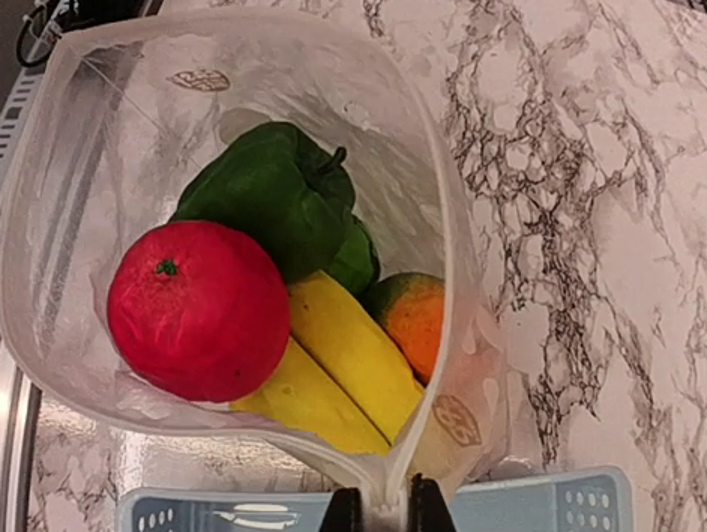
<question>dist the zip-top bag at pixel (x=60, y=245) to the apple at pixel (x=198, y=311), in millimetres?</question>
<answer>The direct distance between the zip-top bag at pixel (x=60, y=245) and the apple at pixel (x=198, y=311) works out to 253 mm.</answer>
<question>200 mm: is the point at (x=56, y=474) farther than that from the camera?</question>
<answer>Yes.</answer>
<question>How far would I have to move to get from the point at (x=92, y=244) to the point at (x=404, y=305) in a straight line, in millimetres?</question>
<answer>The distance separating the point at (x=92, y=244) and the point at (x=404, y=305) is roughly 259 mm.</answer>
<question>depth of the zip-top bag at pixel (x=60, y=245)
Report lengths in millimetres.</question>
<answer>Seen from the camera, the zip-top bag at pixel (x=60, y=245) lies at a depth of 356 mm.</answer>
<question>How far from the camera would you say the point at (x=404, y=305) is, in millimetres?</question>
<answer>The point at (x=404, y=305) lies at roughly 250 mm from the camera.</answer>
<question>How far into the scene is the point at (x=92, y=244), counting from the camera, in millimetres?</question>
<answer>The distance from the camera to the point at (x=92, y=244) is 369 mm.</answer>
